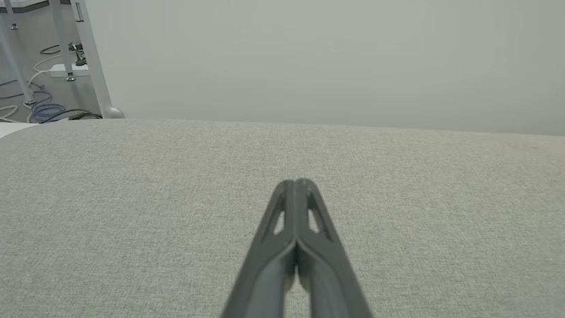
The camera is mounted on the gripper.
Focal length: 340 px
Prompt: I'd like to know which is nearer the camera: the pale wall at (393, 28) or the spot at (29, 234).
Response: spot at (29, 234)

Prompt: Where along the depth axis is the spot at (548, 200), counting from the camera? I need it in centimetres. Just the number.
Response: 33.5

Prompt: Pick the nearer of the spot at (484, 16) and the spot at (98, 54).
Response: spot at (484, 16)

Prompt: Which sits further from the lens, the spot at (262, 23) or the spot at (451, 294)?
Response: spot at (262, 23)

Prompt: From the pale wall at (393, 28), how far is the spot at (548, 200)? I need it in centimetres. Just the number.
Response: 39.2

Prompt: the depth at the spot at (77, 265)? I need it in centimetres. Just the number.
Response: 25.3

